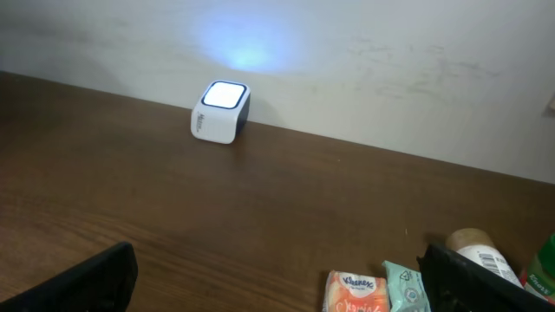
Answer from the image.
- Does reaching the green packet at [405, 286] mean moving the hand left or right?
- Right.
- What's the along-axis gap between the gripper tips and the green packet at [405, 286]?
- 11.7 cm.
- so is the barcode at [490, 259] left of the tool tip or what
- No.
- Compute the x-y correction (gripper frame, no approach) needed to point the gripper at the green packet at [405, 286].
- 12.2 cm to the right; 15.1 cm down.
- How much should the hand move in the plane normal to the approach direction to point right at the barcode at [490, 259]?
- 21.5 cm to the right; 14.0 cm down.
